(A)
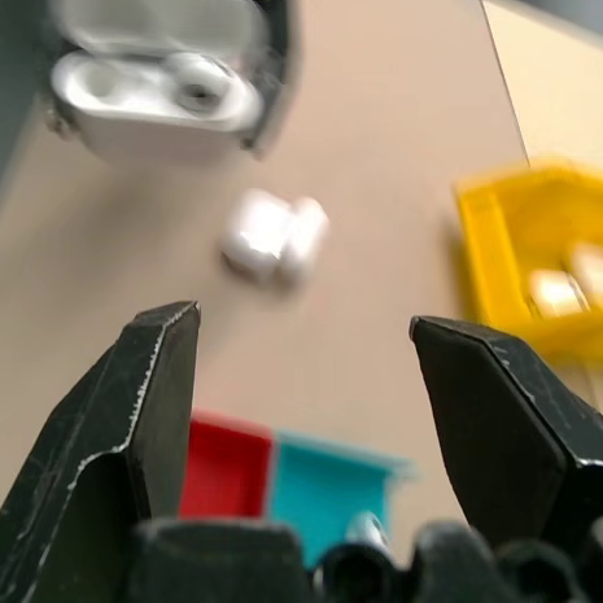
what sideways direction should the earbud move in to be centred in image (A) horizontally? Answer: right
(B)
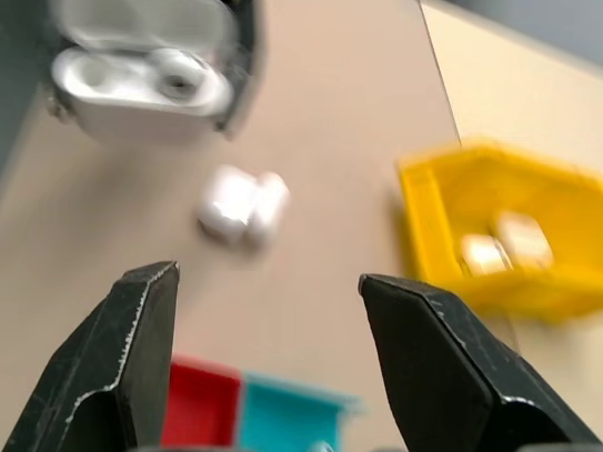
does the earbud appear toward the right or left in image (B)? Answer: left
